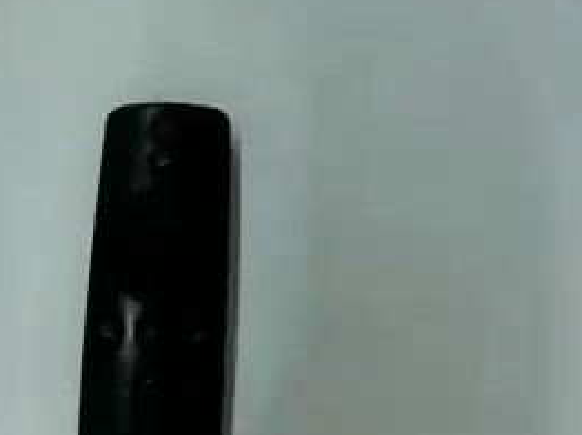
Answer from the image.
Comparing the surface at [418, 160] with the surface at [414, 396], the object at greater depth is the surface at [418, 160].
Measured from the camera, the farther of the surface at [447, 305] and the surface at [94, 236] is the surface at [447, 305].
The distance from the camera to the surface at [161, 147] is 11.5 centimeters.
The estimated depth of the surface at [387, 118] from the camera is 15.8 centimeters.
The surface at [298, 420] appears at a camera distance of 12.4 centimeters.
